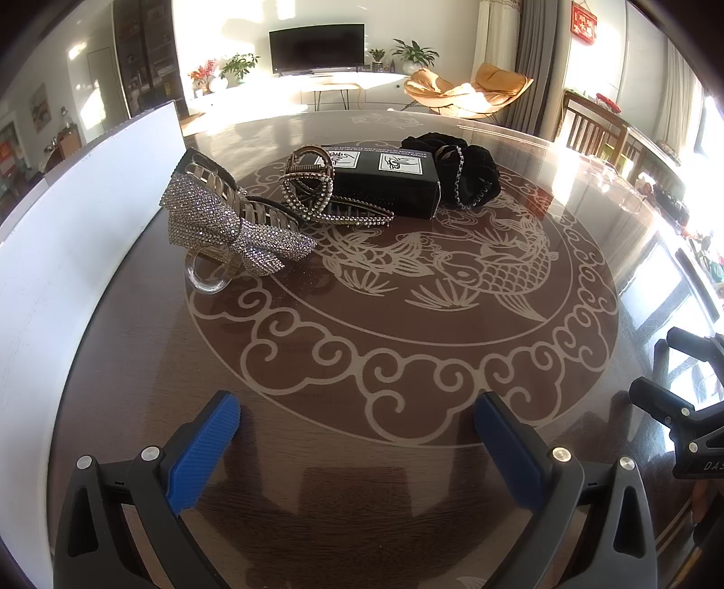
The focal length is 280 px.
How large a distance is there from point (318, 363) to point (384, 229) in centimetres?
10.5

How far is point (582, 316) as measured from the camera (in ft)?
0.457

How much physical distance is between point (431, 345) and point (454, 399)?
29mm

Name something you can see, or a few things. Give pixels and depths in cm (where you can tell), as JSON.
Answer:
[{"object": "tabletop", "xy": [408, 497], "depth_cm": 9.0}, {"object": "black box", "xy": [385, 180], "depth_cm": 16.9}, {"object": "white board", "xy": [68, 226]}]

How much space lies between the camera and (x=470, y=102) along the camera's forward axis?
4.282 ft

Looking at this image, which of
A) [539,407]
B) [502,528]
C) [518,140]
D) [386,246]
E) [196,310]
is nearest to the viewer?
[502,528]

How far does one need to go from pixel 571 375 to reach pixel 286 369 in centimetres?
15.1

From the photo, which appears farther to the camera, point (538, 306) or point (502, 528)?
point (538, 306)

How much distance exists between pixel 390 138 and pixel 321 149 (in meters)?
0.205

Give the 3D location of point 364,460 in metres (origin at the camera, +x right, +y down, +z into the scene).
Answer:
(0.004, 0.058, 0.100)

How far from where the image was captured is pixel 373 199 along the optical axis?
18.1 centimetres

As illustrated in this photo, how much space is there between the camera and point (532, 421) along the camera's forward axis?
104 millimetres

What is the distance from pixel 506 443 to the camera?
7.7 cm

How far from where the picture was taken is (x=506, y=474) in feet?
0.235

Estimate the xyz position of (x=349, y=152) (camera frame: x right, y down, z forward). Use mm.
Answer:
(-4, -123, 188)

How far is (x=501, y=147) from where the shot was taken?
1.047ft

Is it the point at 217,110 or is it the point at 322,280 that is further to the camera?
the point at 217,110

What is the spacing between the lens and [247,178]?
0.238 meters
